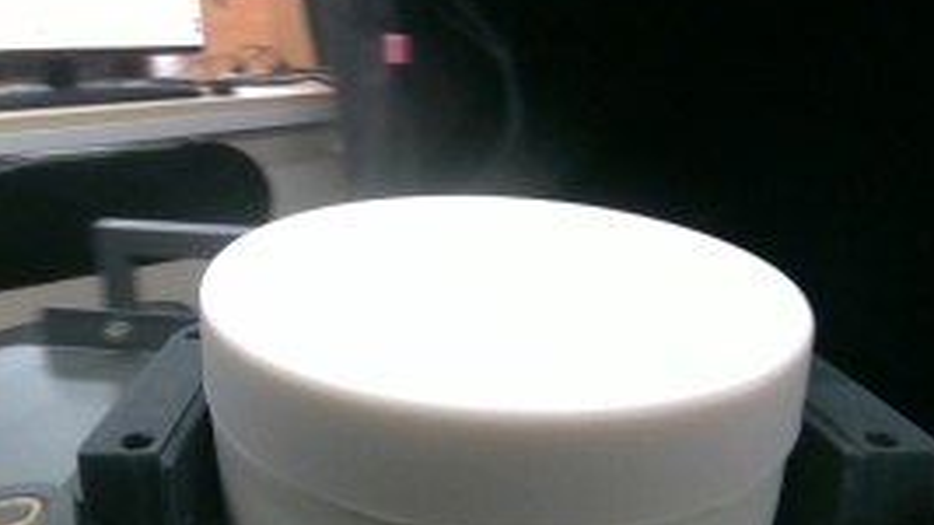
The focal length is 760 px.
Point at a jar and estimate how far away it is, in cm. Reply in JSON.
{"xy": [505, 421], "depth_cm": 5.5}
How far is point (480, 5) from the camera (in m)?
1.356
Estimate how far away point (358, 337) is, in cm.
6.5
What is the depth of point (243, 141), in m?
1.572
